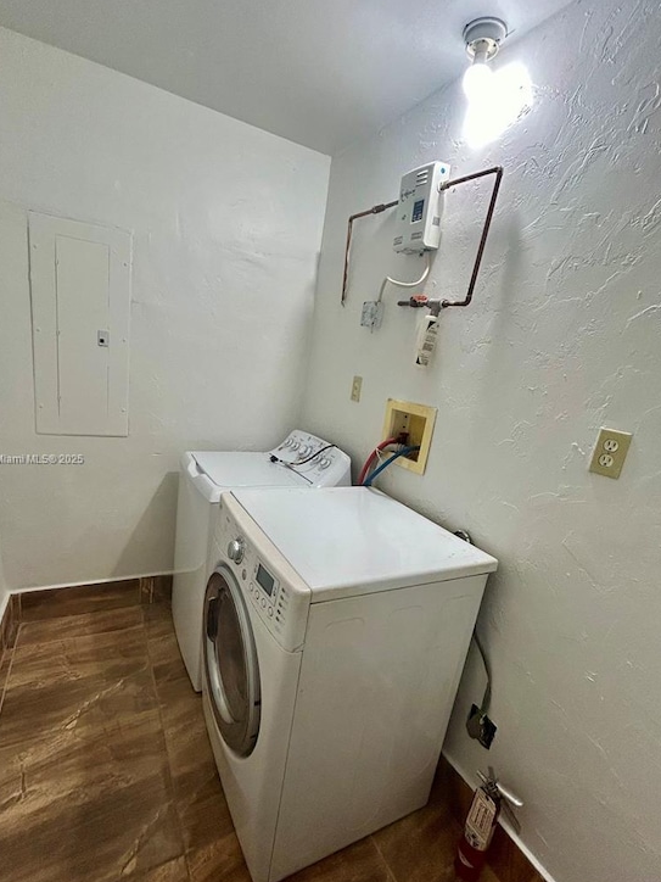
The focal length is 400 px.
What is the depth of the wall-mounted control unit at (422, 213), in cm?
130.0
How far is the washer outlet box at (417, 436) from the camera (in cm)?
144.9
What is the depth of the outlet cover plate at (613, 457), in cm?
88.6
